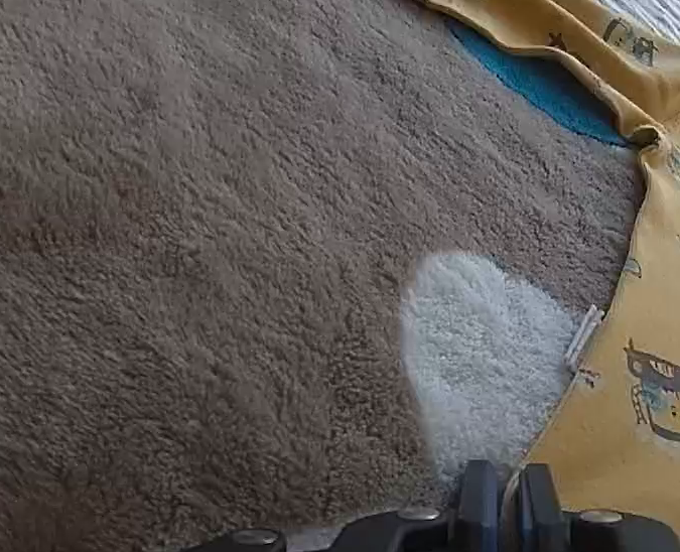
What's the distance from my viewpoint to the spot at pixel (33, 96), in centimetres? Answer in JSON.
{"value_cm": 14.9}
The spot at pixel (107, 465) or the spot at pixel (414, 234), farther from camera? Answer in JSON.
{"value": "spot at pixel (414, 234)"}
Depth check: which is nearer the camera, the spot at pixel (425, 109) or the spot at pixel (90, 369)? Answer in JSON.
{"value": "spot at pixel (90, 369)"}
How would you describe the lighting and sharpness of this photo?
The lighting is soft and rather dim, and the picture is slightly blurry.
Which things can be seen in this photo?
There is a fluffy brown fabric with white and teal patches, a yellow cloth with printed drawings, and a dark gripper.
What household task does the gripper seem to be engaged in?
Handling or folding fabric
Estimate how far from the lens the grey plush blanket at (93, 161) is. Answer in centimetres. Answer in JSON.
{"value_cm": 14.8}
